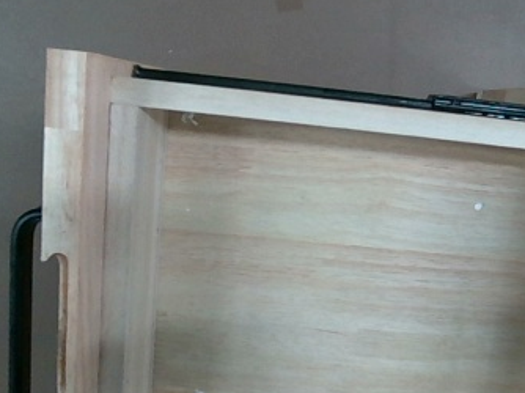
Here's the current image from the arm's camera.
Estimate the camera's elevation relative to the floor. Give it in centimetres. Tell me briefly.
The camera is at 57.7 centimeters.
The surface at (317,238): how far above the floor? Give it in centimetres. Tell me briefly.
It's 21.6 centimeters up.
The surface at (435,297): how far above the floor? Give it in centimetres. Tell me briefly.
It's 21.4 centimeters up.
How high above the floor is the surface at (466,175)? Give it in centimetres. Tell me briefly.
Its height is 21.6 centimeters.
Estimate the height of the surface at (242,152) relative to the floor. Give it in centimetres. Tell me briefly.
Its height is 21.7 centimeters.
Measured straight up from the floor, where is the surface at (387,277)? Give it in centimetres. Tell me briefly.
Its height is 21.5 centimeters.
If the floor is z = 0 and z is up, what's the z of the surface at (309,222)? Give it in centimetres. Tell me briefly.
Its height is 21.6 centimeters.
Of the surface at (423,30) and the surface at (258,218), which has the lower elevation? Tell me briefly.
The surface at (423,30) is lower.
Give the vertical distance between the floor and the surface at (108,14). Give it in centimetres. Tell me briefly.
Its height is 0.0 centimeters.
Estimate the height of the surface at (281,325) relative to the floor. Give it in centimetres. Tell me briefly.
Its height is 21.5 centimeters.
